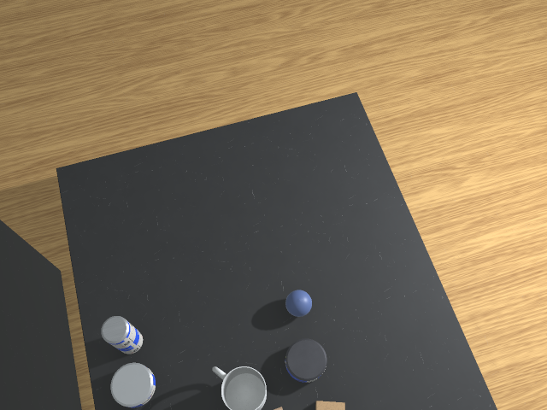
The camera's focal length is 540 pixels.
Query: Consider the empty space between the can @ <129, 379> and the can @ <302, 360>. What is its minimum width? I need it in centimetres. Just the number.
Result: 27.0
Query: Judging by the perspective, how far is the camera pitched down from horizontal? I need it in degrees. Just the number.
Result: 66
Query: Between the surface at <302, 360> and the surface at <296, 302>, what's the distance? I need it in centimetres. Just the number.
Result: 11.8
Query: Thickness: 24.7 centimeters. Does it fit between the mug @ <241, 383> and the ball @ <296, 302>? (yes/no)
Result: No
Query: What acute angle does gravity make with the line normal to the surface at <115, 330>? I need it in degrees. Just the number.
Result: 0
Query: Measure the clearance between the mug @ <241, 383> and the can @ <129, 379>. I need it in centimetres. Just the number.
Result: 12.3
